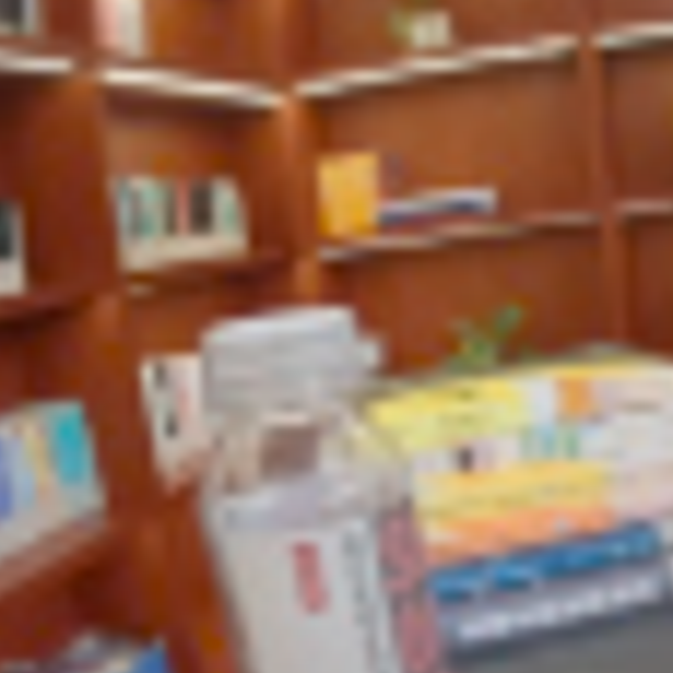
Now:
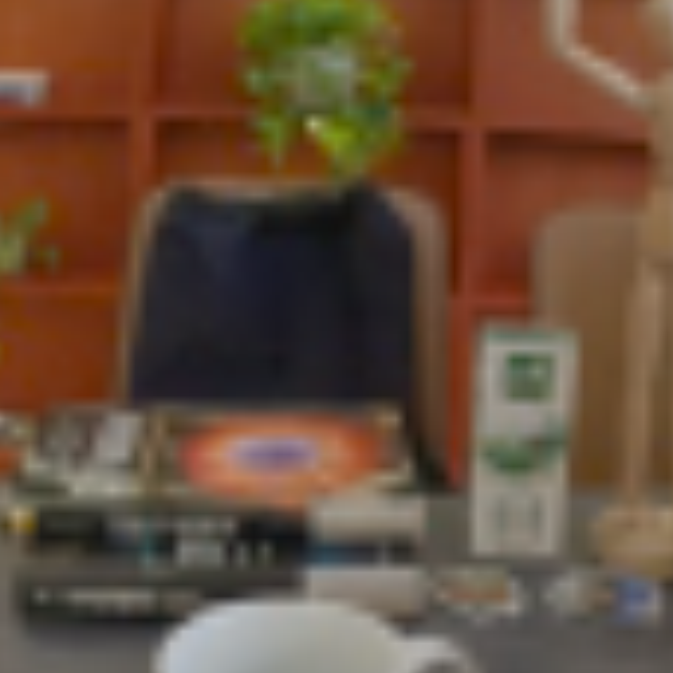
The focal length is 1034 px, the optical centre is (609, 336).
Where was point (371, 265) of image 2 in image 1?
out of view
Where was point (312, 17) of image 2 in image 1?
out of view
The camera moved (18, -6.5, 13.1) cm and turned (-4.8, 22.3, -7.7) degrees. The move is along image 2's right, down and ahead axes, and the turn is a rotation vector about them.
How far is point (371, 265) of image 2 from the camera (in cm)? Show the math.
Match in image 1: out of view, so can't triangulate
Depth ≈ 108.8 cm
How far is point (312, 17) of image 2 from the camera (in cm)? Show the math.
Match in image 1: out of view, so can't triangulate
Depth ≈ 221.9 cm
